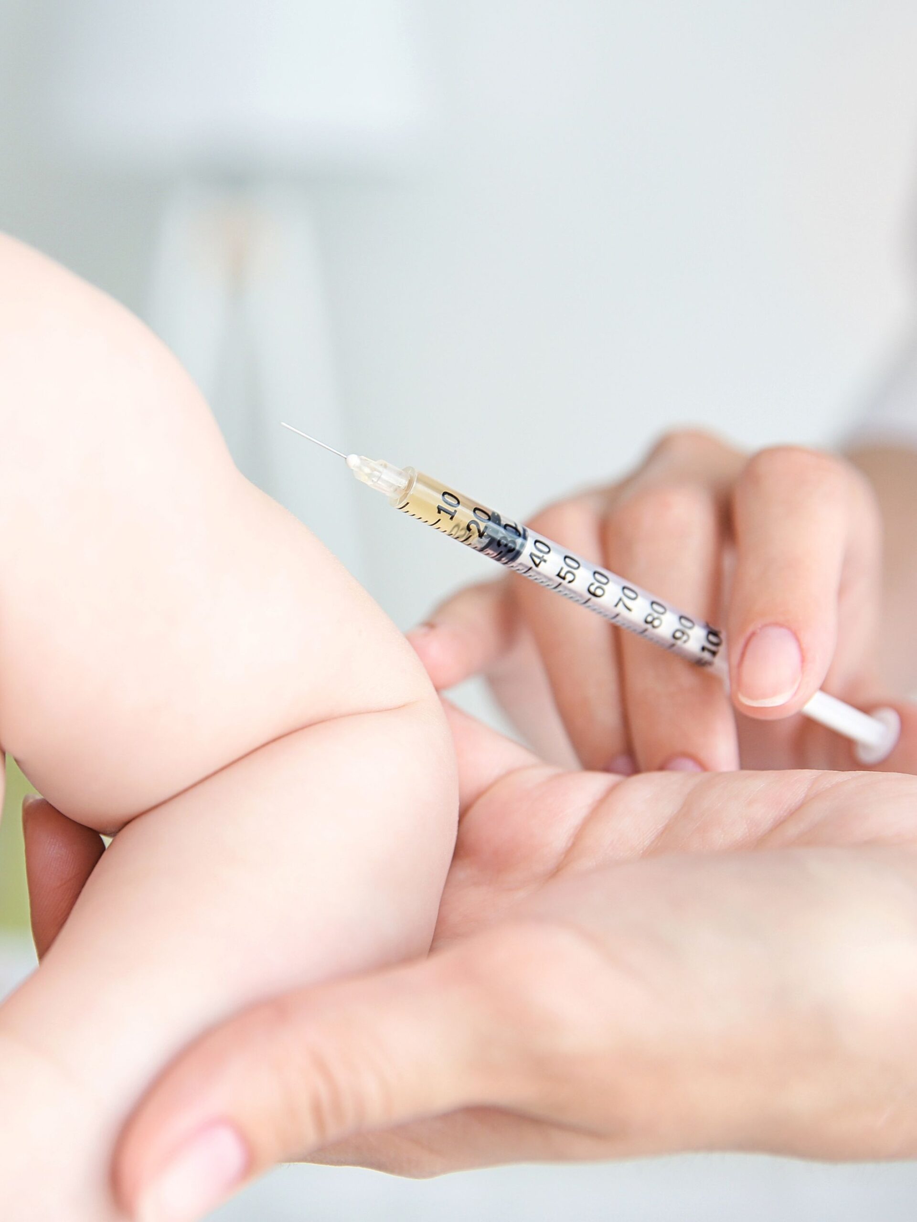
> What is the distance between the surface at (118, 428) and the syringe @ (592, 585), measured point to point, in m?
0.090 m
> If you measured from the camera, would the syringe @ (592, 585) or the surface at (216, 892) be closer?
the surface at (216, 892)
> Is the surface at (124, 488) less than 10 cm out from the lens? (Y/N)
N
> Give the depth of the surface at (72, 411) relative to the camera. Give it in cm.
18.7 cm
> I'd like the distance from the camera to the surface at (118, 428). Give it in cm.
18.9 cm
